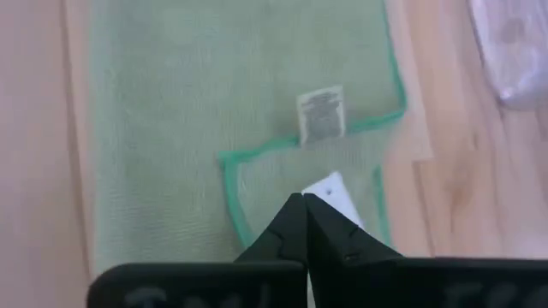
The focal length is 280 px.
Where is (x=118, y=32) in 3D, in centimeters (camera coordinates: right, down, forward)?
(-8.4, -6.6, 14.8)

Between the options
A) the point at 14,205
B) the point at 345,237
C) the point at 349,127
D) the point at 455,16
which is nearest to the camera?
the point at 345,237

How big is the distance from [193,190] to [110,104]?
6.1cm

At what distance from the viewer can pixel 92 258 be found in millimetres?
132

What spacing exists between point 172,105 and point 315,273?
11.4 centimetres

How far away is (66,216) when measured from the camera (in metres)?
0.131

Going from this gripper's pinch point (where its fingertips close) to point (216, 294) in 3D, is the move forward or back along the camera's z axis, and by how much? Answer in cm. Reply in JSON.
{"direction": "back", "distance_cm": 7.3}

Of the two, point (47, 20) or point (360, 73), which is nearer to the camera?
point (47, 20)

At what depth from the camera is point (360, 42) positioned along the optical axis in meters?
0.194

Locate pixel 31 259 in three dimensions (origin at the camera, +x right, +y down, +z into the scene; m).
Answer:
(-0.111, 0.047, 0.125)

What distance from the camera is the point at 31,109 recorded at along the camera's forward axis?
132 mm

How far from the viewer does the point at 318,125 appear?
17.7 cm

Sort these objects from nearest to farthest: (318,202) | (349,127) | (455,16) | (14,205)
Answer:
(318,202)
(14,205)
(349,127)
(455,16)

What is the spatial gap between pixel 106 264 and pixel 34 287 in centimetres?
2.9

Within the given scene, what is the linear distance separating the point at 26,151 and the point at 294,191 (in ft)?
0.445

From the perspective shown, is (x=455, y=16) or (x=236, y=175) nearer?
(x=236, y=175)

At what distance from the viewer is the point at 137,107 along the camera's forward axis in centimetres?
14.6

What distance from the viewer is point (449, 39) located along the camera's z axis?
0.221m

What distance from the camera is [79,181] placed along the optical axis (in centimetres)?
13.4

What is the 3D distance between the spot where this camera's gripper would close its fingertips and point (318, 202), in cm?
1.5

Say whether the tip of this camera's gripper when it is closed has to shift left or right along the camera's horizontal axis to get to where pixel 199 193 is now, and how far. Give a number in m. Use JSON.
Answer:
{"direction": "left", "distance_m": 0.052}

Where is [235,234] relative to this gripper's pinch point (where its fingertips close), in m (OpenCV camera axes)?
(-0.032, 0.025, 0.045)

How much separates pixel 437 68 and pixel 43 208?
266 millimetres

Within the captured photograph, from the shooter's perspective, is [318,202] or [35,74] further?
[35,74]

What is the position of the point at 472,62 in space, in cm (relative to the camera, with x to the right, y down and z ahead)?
(16.1, -7.6, 22.5)

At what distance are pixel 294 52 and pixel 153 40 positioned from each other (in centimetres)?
8.3

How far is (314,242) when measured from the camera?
85mm
